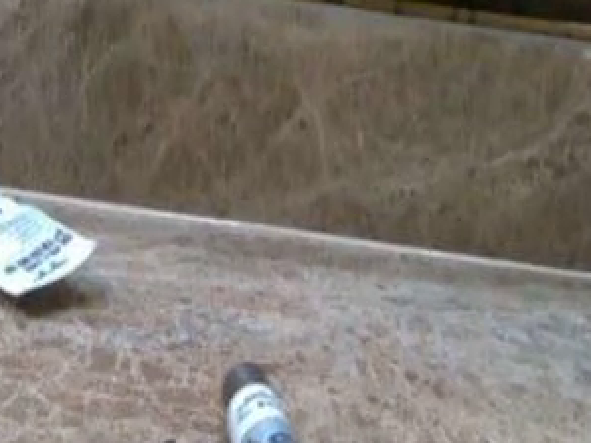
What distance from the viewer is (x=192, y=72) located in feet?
1.469

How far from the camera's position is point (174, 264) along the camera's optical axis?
399mm

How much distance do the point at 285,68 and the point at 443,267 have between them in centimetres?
15.3

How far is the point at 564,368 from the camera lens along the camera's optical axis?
0.382 metres

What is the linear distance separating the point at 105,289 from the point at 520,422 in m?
0.219

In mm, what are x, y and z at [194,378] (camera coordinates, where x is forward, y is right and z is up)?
(298, -48, -56)

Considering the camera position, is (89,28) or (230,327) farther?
(89,28)

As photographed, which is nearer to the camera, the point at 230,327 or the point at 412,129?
the point at 230,327

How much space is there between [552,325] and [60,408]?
0.309 m

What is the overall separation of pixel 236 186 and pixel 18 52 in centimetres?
17.0

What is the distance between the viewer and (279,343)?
0.343 meters

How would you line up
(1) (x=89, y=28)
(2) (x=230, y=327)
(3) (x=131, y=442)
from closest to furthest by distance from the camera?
(3) (x=131, y=442) < (2) (x=230, y=327) < (1) (x=89, y=28)

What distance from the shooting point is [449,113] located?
18.83 inches

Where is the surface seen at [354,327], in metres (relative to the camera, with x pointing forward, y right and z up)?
(0.375, 0.032, -0.046)

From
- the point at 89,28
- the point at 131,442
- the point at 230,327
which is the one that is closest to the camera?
the point at 131,442

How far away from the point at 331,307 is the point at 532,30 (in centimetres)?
21.4

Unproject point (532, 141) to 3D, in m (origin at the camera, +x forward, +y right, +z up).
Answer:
(0.490, 0.163, 0.041)

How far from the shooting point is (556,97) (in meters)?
0.485

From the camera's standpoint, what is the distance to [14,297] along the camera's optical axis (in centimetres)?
32.6

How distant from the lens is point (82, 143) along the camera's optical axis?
44.7cm

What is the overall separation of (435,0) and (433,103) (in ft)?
0.170

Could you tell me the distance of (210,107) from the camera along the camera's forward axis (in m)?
0.454

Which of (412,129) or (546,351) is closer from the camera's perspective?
(546,351)
